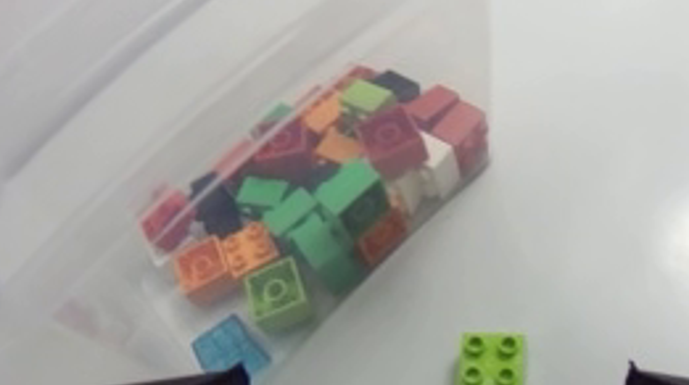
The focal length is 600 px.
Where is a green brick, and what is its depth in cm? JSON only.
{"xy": [492, 352], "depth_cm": 28.5}
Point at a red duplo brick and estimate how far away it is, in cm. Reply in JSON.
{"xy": [392, 141], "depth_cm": 28.8}
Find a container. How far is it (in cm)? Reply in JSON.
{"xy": [209, 146], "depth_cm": 18.8}
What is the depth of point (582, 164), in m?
0.361
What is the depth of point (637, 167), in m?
0.351
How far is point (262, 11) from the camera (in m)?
0.360
